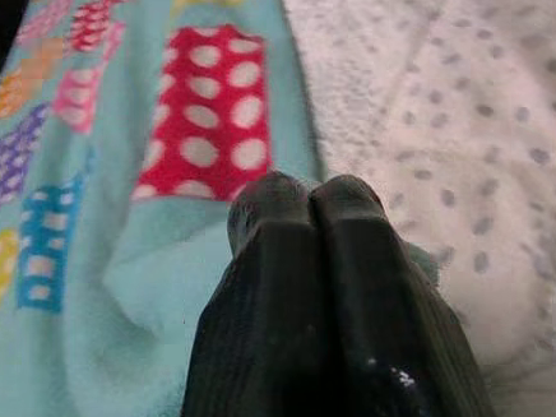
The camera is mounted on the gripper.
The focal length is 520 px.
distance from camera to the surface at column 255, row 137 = 11.1 in
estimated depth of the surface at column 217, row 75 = 12.7 in
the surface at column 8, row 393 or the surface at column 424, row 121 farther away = The surface at column 8, row 393
